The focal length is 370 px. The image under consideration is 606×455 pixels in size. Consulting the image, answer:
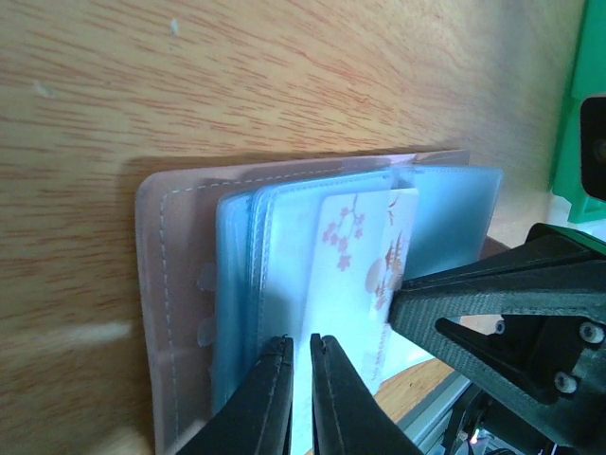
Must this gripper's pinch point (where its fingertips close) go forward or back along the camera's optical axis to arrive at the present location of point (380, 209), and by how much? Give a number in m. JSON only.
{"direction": "forward", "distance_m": 0.022}

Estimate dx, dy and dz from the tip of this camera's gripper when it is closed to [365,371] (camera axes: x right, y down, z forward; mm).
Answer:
(25, 23, 48)

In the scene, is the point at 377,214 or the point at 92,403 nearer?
the point at 92,403

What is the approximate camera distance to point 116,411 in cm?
7.7

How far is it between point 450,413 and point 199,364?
34.2 centimetres

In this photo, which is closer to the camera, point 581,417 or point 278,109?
point 278,109

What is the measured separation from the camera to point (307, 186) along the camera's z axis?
0.090 metres

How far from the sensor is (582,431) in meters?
0.128

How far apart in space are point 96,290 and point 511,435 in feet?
1.486

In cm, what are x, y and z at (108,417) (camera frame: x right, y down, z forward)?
(-4.0, 4.0, 7.6)

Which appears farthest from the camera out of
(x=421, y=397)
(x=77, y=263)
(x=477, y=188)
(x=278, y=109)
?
(x=421, y=397)

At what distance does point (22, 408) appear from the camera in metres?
0.063

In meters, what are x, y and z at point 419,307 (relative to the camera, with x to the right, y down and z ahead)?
(0.043, 0.030, 0.132)

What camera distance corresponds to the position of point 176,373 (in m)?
0.083

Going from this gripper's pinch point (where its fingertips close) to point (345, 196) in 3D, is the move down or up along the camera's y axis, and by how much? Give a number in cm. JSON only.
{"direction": "up", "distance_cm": 4.2}

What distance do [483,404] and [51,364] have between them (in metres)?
0.439

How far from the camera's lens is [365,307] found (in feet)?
0.416

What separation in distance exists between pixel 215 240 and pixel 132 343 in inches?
1.05

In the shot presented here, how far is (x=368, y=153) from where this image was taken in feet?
0.386

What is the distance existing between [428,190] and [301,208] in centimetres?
6.9

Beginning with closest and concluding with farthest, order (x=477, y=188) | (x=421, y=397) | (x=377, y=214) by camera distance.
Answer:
(x=377, y=214), (x=477, y=188), (x=421, y=397)

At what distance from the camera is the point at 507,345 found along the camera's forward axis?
0.153m

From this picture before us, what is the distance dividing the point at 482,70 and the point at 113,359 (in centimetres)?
17.9

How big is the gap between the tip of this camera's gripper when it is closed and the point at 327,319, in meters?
0.019

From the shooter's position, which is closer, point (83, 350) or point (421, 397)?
point (83, 350)

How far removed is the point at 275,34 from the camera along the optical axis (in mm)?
78

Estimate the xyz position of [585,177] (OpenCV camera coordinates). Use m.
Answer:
(0.116, -0.019, 0.149)
